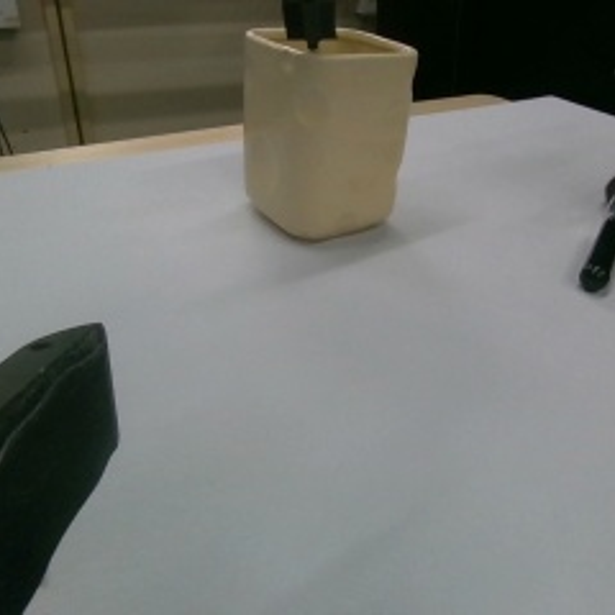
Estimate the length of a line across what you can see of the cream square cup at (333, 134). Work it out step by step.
Physical span ≈ 9.7 cm
Opposite edges: (244, 134), (406, 134)
Span in pixels = 406 − 244 = 162 px
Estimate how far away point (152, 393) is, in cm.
23.0
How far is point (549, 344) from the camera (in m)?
0.278
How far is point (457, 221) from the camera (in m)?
0.386
